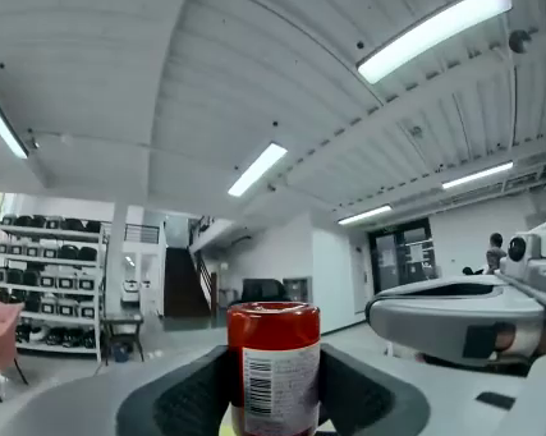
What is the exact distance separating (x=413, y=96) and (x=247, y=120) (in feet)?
5.48

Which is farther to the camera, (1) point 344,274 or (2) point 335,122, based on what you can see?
(1) point 344,274

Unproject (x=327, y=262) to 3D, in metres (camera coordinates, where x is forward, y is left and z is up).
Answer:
(4.093, -1.224, -0.970)

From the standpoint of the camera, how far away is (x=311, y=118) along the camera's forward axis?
199.7 cm

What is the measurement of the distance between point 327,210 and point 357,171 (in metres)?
1.52

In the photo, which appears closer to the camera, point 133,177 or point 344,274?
point 133,177

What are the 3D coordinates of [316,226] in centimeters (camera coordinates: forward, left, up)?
(414.1, -94.2, -18.2)

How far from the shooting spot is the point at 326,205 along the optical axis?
4.03 m

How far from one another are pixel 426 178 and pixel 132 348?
558.6cm

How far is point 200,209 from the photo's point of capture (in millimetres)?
3749

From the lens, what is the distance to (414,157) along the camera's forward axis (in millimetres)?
2477

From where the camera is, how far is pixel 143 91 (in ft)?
4.88

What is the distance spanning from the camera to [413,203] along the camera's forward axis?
147.84 inches

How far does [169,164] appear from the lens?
8.529 ft

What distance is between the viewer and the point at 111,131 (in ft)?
5.95

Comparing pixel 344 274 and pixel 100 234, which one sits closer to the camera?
pixel 100 234

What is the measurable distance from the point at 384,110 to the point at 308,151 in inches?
40.92

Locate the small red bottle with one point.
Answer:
(276, 375)
